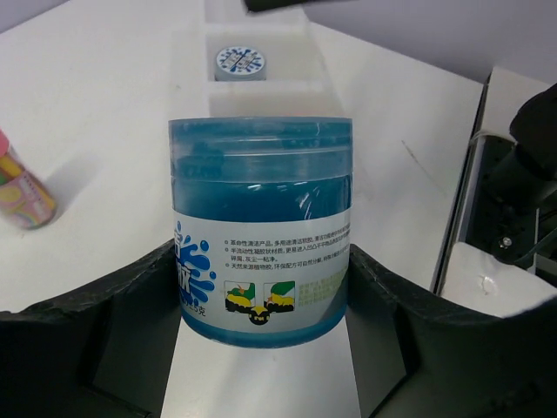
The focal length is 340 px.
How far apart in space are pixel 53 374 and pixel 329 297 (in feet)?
0.252

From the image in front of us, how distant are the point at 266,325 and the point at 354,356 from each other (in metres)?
0.038

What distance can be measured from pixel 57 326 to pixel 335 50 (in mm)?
613

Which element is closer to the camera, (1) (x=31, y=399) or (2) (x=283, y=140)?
(1) (x=31, y=399)

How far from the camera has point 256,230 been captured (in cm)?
9.8

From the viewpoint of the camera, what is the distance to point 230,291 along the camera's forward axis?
0.341 ft

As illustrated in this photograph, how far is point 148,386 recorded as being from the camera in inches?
4.12

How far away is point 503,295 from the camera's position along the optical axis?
0.345 metres

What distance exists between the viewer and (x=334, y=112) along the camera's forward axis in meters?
0.416

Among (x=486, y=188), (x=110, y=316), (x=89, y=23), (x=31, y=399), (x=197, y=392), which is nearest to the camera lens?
(x=31, y=399)

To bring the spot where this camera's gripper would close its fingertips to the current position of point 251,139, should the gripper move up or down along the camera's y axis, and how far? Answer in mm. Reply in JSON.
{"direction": "up", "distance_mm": 36}

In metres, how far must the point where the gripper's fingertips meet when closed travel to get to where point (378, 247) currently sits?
0.247

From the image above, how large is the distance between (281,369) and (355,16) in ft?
2.018

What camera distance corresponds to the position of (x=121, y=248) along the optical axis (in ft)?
1.107

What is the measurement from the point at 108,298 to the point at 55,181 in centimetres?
36.1

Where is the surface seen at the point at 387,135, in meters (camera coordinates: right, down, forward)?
(0.151, -0.106, 0.471)

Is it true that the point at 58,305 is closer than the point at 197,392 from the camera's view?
Yes

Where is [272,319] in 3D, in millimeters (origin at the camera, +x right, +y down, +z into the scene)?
(-2, 33, 105)

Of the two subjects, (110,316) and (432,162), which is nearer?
(110,316)

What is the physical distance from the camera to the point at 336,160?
10.3cm

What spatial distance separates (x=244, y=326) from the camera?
0.346 ft

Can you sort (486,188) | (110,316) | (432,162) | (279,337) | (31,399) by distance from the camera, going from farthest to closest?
(432,162), (486,188), (279,337), (110,316), (31,399)

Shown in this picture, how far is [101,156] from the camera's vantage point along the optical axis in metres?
0.400

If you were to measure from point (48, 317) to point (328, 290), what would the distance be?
7.7 centimetres

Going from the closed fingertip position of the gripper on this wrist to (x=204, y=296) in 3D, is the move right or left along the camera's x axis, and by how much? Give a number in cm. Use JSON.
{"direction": "left", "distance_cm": 1.7}

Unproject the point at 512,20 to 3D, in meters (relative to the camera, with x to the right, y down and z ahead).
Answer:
(0.364, -0.299, 0.527)

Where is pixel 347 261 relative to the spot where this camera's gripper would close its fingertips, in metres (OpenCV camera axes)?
(0.031, 0.001, -0.027)
